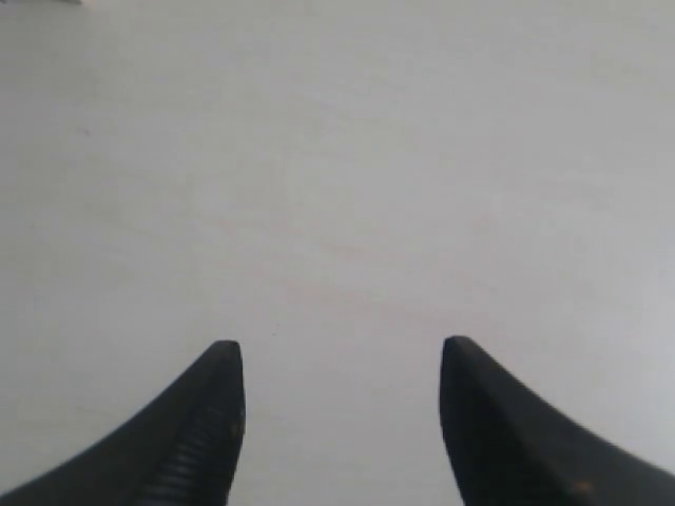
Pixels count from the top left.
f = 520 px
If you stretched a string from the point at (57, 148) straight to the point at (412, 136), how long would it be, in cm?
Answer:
Straight line: 22.2 cm.
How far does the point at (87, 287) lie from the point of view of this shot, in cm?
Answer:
The point at (87, 287) sits about 30.5 cm away.
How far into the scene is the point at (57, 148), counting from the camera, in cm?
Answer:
31.8 cm, roughly.
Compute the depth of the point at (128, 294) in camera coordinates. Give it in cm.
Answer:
Roughly 30.7 cm from the viewpoint.
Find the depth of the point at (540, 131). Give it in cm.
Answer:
The depth is 35.7 cm.
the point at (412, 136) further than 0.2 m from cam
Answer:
yes
